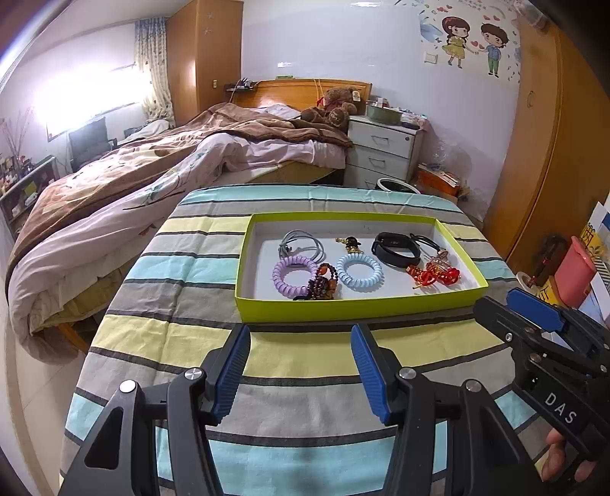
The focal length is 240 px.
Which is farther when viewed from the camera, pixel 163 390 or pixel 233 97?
pixel 233 97

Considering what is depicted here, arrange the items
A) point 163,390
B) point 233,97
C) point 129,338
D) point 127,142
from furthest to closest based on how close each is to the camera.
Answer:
point 233,97, point 127,142, point 129,338, point 163,390

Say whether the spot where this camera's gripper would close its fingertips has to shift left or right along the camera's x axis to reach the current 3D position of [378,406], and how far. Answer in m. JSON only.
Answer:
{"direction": "right", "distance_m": 0.027}

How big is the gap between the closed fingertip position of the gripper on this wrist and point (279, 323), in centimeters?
8.9

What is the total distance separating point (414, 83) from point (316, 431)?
1861 mm

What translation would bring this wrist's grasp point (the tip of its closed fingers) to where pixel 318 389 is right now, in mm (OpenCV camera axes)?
(13, 63, 39)

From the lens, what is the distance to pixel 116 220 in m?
0.46

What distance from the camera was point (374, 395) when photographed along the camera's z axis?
7.6 centimetres

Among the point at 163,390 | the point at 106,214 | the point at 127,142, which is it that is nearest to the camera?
the point at 163,390

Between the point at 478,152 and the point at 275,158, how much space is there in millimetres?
1357

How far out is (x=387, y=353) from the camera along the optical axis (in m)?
0.09

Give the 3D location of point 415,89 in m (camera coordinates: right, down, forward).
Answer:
(0.782, -1.228, 1.133)

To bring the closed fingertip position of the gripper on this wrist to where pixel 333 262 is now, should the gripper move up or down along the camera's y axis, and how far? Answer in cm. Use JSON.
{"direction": "up", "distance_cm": 4.0}

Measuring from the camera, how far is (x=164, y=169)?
0.74 m

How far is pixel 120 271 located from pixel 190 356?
0.54 metres

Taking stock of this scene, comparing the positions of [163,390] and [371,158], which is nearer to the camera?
[163,390]

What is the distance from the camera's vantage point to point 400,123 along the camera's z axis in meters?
1.04

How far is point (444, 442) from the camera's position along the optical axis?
0.12 m

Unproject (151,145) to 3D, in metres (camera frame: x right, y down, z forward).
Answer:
(-0.972, -0.780, 1.126)

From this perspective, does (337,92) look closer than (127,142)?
Yes

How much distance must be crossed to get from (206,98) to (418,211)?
7.736ft

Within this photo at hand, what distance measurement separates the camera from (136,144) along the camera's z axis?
134.4 centimetres

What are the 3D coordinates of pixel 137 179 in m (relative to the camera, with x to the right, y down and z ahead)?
(-0.588, -0.311, 0.636)

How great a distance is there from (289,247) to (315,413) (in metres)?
0.20

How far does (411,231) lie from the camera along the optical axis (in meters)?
0.33

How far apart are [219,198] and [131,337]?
301 millimetres

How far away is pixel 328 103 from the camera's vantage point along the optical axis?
130.1 centimetres
